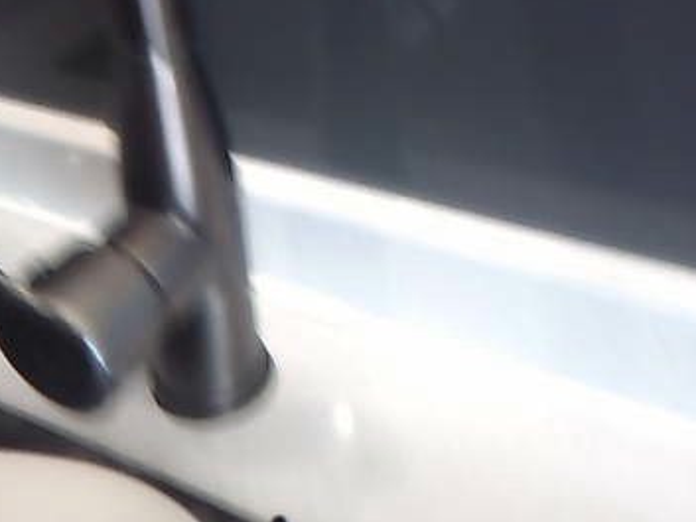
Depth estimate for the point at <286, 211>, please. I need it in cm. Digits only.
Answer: 36.6
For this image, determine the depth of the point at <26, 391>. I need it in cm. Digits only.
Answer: 35.6
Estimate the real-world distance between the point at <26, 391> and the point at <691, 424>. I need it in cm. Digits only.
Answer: 25.0
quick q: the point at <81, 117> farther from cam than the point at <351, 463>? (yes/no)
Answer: Yes
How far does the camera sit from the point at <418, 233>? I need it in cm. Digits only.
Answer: 34.3
